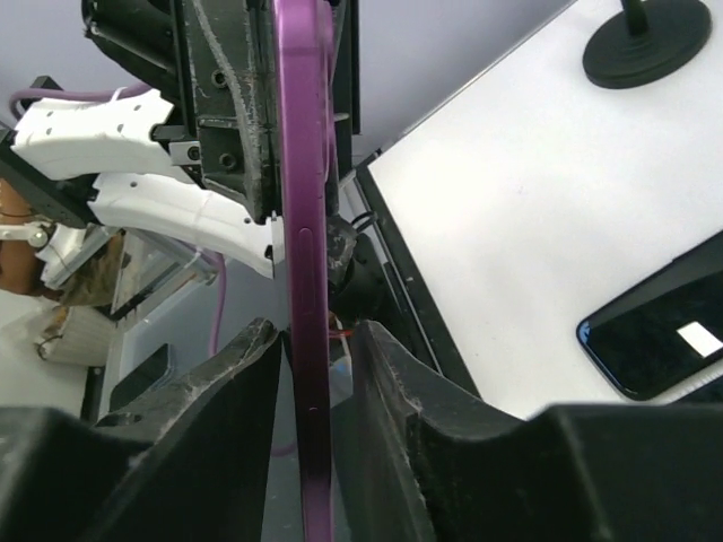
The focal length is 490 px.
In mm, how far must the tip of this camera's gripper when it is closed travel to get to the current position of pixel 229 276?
679

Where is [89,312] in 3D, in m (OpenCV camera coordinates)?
(-1.437, 0.218, 2.463)

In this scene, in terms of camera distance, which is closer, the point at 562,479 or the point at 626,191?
the point at 562,479

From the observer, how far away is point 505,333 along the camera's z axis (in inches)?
18.02

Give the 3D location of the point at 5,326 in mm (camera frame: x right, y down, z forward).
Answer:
(-2073, 326, 2660)

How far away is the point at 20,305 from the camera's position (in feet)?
9.295

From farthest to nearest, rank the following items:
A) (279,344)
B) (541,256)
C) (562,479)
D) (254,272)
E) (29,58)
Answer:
(254,272) → (29,58) → (541,256) → (279,344) → (562,479)

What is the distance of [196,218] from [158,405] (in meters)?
0.415

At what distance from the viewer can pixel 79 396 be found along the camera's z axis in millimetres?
2634

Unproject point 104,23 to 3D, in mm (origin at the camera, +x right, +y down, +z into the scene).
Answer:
(-134, -130, 242)

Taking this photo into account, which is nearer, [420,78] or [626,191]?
[626,191]

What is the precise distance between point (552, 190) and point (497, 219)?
6.1 centimetres

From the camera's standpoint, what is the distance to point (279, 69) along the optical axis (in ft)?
0.290

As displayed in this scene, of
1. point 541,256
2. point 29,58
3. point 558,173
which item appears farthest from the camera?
point 29,58

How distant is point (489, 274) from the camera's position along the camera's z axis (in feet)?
1.644

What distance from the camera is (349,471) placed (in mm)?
472

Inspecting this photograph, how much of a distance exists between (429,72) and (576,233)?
36.0 cm

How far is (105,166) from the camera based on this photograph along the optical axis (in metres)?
0.390

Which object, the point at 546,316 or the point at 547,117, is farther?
the point at 547,117

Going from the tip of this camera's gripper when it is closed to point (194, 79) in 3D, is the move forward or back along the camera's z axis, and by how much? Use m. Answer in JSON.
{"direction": "forward", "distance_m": 0.038}

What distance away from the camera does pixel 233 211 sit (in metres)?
0.471

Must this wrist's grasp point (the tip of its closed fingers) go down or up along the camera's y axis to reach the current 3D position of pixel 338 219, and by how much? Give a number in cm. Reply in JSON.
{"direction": "up", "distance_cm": 6.9}

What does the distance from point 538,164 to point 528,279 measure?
0.466 ft

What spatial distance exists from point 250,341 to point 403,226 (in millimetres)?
510

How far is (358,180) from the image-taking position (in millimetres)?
724

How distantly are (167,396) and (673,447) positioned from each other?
0.223 feet

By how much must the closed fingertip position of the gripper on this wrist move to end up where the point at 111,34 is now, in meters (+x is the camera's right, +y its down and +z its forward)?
(-0.119, -0.144, 0.099)
